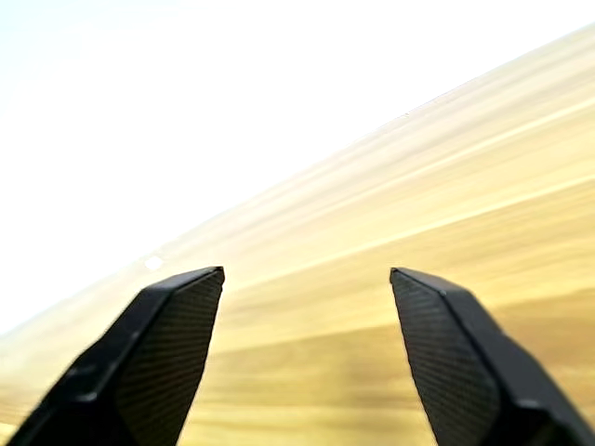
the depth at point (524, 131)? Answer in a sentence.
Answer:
The depth of point (524, 131) is 10.1in.
